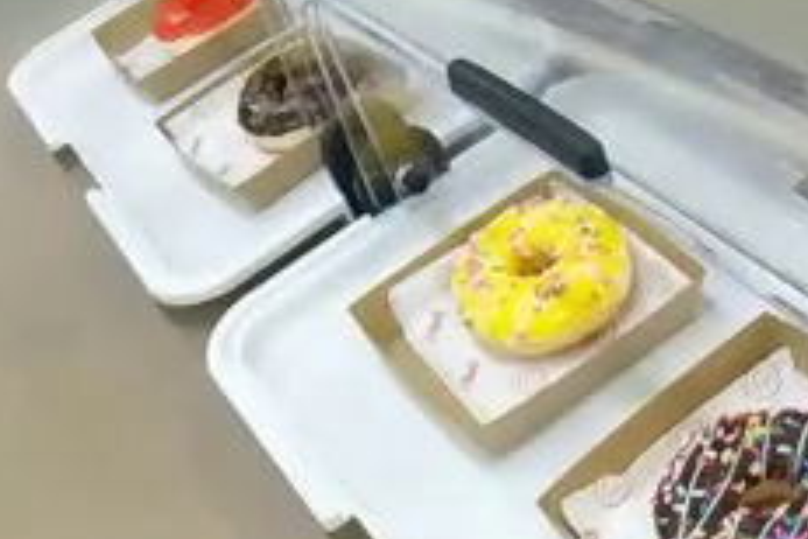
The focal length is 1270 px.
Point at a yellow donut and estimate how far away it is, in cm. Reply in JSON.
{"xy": [543, 278], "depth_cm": 63.0}
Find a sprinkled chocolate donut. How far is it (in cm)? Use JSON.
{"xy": [767, 505], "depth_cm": 49.6}
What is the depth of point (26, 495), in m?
0.715
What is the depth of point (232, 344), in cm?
69.6
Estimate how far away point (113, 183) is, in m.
0.893
